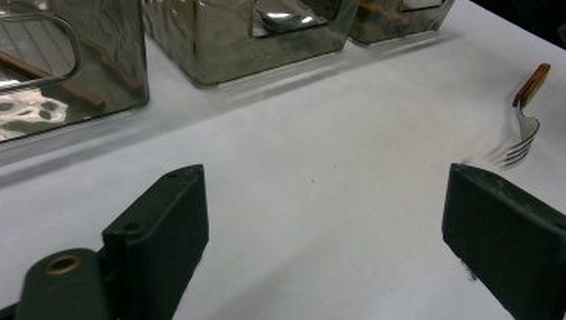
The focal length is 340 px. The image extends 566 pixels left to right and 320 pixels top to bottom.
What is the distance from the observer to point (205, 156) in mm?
188

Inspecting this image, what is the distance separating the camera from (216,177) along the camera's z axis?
0.588 ft

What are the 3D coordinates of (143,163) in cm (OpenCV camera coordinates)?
(-7.2, 0.2, 17.7)

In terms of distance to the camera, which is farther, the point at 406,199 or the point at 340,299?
the point at 406,199

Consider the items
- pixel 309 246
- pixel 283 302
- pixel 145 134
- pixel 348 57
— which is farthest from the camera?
pixel 348 57

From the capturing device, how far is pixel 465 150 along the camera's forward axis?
0.239 metres

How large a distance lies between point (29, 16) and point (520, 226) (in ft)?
0.590

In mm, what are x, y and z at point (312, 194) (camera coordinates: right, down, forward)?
(17, 19, 184)

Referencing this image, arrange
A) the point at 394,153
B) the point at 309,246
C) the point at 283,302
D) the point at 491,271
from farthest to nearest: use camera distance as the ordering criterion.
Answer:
the point at 394,153 → the point at 309,246 → the point at 283,302 → the point at 491,271

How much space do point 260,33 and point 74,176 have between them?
0.138 metres

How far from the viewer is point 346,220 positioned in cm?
17.6

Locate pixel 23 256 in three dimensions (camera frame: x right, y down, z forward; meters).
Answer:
(-0.101, 0.038, 0.135)

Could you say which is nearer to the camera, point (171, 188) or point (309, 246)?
point (171, 188)

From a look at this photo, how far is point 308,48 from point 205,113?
0.106m

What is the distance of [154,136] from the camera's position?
0.191m

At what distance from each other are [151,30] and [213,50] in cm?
6.9

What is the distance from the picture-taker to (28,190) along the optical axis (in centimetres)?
15.4

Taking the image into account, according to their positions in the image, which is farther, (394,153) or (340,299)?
(394,153)

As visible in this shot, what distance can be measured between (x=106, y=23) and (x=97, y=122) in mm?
57

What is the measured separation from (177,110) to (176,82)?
0.091 ft

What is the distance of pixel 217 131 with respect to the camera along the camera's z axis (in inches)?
7.99

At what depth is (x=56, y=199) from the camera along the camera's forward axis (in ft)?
0.504

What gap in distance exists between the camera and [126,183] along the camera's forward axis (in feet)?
0.545
